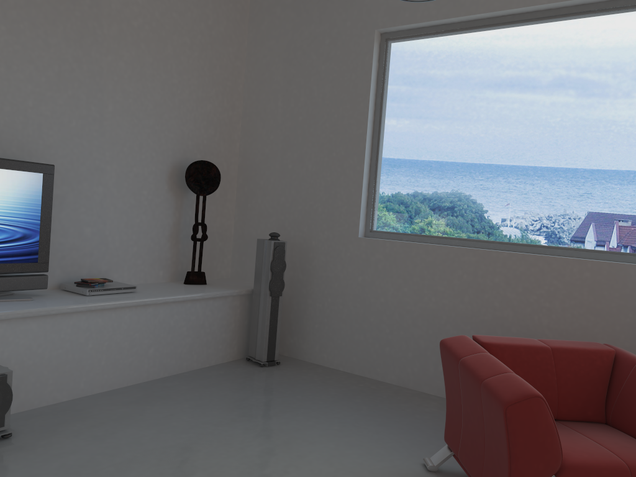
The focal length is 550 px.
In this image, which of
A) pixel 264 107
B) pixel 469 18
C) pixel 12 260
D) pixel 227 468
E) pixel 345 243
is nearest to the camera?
pixel 227 468

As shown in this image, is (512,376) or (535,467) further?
(512,376)

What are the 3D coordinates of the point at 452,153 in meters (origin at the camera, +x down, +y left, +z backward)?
(-0.70, -1.09, -4.48)

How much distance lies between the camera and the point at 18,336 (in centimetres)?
337

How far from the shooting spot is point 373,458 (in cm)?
314

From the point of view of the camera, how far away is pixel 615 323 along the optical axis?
3681mm

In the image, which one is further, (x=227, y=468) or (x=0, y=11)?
(x=0, y=11)

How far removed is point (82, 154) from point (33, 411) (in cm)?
191

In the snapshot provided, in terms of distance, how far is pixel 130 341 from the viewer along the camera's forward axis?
4.05 metres

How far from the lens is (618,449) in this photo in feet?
8.25

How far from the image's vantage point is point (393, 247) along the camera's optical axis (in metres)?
4.64

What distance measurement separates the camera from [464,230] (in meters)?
4.42

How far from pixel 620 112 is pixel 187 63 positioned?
3.56m

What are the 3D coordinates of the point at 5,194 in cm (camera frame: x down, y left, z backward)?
(-28, 203, -358)

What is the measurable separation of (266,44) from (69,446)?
4.02 meters

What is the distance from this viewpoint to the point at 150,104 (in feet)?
15.5

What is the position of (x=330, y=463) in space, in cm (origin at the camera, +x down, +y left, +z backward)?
(124, -7, -304)

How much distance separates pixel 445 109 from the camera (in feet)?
14.8

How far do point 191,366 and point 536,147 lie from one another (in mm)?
3224

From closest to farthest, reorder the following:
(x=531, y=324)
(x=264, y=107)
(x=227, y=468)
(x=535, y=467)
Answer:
(x=535, y=467) → (x=227, y=468) → (x=531, y=324) → (x=264, y=107)

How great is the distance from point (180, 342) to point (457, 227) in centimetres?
242

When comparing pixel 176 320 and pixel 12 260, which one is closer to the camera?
pixel 12 260

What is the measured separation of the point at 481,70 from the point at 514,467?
311cm
